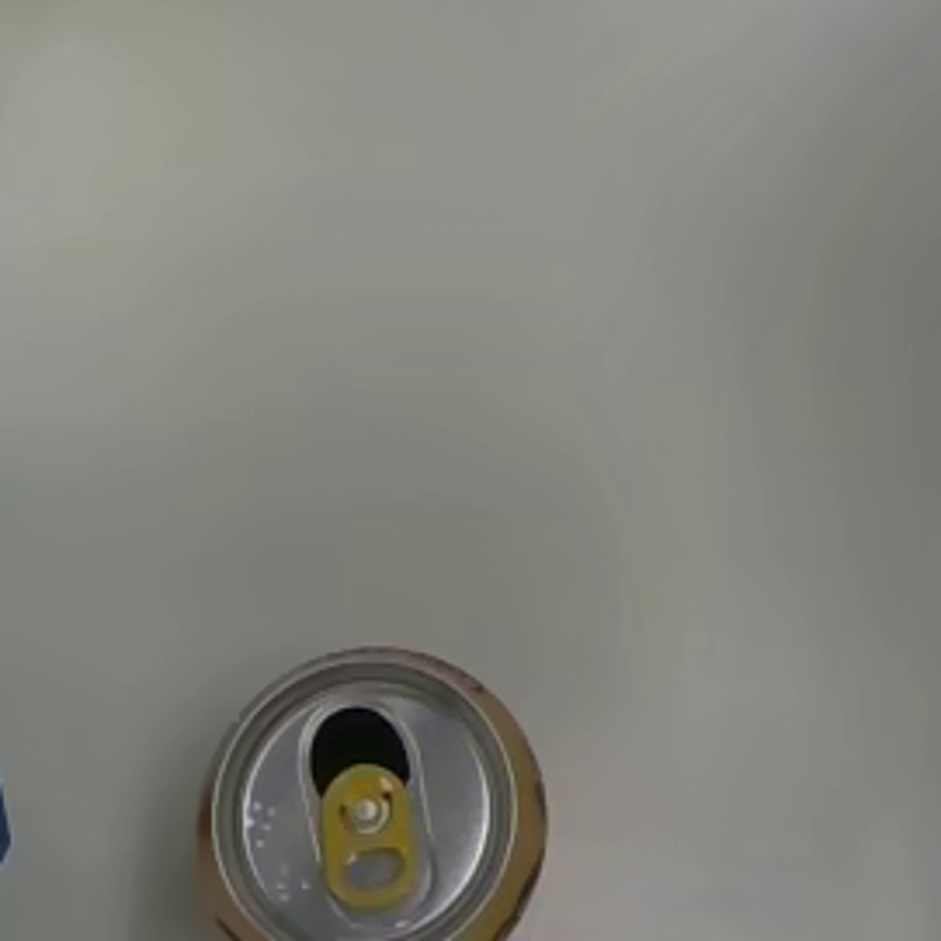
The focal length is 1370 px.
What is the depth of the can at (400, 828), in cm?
25.1
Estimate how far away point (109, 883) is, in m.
0.355
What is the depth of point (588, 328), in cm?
42.5
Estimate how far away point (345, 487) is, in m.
0.402
